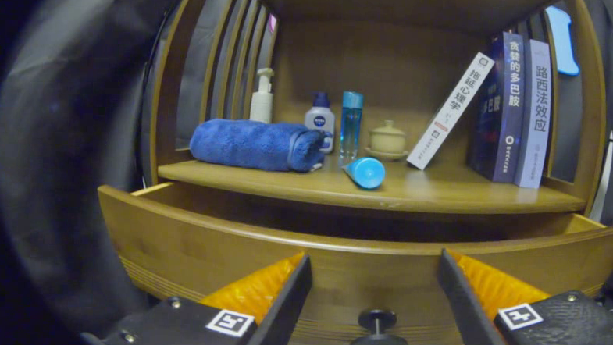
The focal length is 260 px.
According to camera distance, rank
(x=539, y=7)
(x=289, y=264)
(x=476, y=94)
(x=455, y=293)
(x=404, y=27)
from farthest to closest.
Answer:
(x=404, y=27) → (x=476, y=94) → (x=539, y=7) → (x=289, y=264) → (x=455, y=293)

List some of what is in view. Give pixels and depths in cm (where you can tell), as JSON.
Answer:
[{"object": "small white-and-blue bottle", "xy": [320, 119], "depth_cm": 49.3}, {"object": "dark round knob", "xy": [376, 321]}, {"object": "tall blue bottle", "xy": [351, 123], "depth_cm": 46.7}, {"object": "countertop", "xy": [446, 190], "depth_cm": 25.0}, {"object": "white pump bottle", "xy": [261, 96], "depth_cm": 48.5}, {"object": "small lidded jar", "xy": [386, 140], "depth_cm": 43.3}]

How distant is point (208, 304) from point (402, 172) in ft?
1.065

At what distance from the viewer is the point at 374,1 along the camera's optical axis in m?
0.385

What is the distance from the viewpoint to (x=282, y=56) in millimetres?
560

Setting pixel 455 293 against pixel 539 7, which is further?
pixel 539 7

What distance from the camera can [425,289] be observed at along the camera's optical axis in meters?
0.135

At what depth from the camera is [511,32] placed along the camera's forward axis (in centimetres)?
31.6

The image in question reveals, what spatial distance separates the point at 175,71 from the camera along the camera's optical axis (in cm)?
26.7

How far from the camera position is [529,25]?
0.244m

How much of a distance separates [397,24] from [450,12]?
143 millimetres

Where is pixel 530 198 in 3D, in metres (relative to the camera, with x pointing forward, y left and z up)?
(0.202, -0.244, -0.039)

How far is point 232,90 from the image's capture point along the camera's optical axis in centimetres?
42.9

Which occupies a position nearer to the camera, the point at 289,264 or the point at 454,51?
the point at 289,264

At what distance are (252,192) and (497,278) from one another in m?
0.222

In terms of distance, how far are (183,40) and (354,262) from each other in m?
0.335

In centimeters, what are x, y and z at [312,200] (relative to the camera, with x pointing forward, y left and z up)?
(23.8, -0.5, -3.0)

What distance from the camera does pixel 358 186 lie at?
0.847ft
